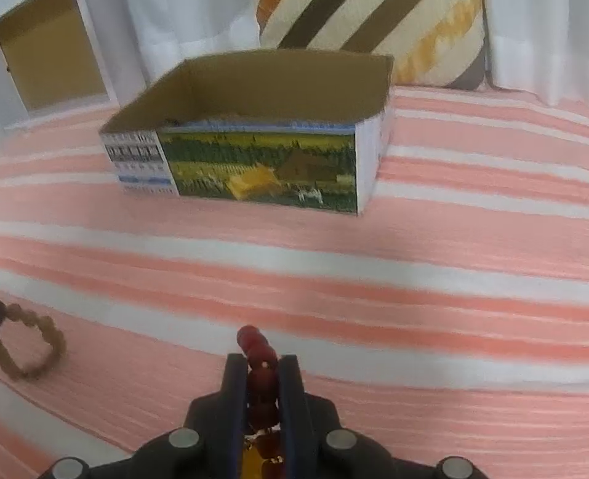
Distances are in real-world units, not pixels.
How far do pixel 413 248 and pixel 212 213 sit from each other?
7.24 inches

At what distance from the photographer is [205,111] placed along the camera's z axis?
524 mm

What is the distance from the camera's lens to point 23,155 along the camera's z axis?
58.0 cm

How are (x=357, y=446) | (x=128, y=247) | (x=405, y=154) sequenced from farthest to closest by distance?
1. (x=405, y=154)
2. (x=128, y=247)
3. (x=357, y=446)

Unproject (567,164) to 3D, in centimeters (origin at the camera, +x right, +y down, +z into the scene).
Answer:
(33.9, -9.7, 37.1)

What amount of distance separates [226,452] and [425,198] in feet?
1.02

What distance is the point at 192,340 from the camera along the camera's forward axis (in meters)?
0.24

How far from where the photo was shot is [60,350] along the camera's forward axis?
242 mm

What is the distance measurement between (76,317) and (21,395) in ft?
0.27

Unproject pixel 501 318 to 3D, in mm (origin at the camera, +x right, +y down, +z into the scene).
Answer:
(146, 52, 231)

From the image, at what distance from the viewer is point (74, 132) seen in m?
0.60

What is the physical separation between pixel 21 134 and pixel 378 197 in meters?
0.82

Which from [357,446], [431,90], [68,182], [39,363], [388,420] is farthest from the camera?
[431,90]

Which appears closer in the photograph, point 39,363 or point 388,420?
point 388,420

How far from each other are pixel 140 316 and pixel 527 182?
397mm

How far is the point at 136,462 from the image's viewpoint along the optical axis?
0.206 ft

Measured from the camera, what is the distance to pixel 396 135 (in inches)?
17.21

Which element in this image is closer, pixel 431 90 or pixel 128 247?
pixel 128 247

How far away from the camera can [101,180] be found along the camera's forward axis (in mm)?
437

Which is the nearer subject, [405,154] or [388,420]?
[388,420]

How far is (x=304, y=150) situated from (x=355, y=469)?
0.843 ft

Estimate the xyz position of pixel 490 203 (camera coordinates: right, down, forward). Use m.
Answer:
(0.187, -0.036, 0.325)

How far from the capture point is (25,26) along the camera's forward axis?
2.112 feet
